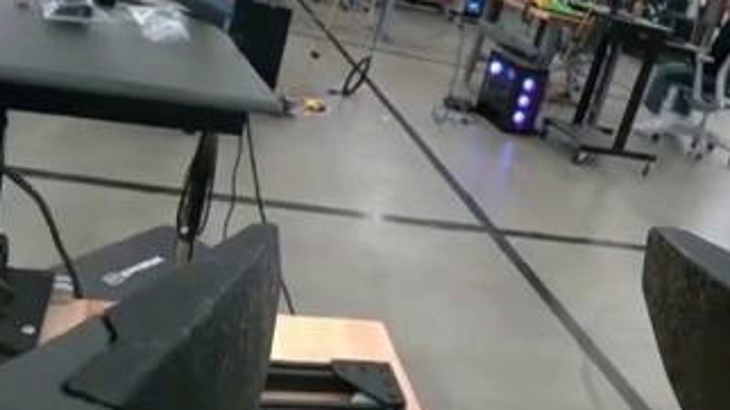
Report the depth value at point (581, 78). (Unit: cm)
512.4cm

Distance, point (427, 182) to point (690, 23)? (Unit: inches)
82.6in

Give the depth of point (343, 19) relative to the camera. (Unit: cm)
571.9cm

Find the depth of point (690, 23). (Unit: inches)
172.2in

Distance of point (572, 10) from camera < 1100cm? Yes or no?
yes

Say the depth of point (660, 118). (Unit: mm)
5035mm

